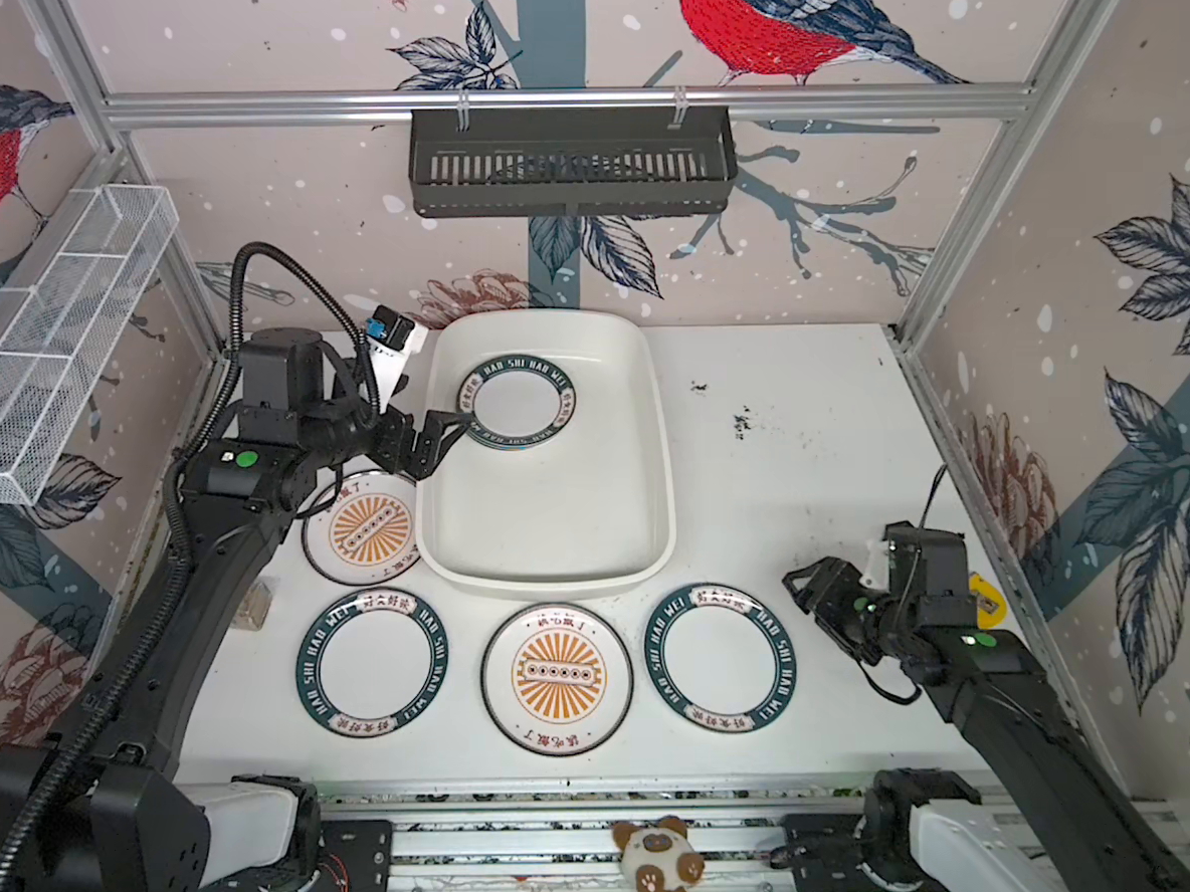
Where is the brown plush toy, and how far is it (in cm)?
(659, 858), 72.0 cm
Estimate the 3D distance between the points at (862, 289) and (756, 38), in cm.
48.3
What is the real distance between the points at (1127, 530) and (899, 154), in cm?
55.4
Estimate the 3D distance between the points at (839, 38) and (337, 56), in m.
0.627
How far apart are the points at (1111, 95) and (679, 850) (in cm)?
95.0
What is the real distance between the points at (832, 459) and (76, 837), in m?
0.986
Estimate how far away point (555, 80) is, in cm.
95.3
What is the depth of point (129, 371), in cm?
101.2
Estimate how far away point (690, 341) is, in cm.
122.2
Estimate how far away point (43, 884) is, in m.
0.413
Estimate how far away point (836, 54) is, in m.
0.924
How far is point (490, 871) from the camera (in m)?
0.747
